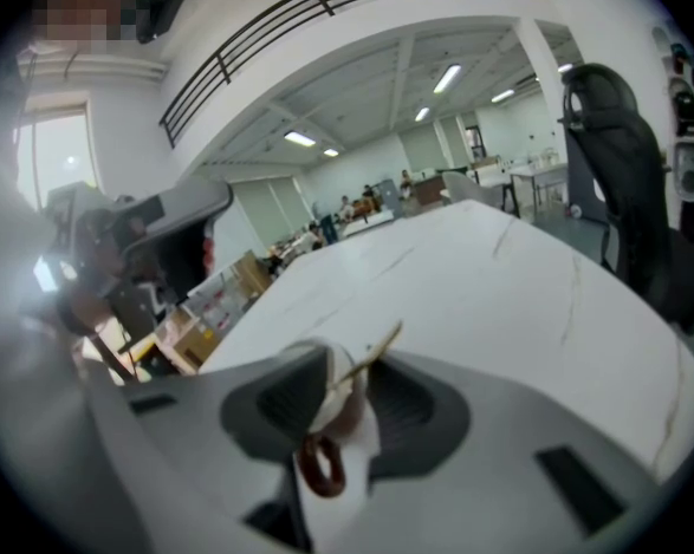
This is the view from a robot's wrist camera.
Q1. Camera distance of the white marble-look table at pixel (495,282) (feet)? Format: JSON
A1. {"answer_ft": 0.7}

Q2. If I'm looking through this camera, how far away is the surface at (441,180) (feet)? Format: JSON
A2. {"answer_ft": 11.9}

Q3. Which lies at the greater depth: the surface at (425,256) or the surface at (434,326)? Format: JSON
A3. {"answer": "surface at (425,256)"}

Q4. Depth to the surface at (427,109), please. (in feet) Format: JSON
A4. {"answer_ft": 11.1}

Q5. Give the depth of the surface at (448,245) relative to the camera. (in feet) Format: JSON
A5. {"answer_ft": 1.1}

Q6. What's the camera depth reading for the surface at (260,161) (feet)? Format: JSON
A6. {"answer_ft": 13.2}

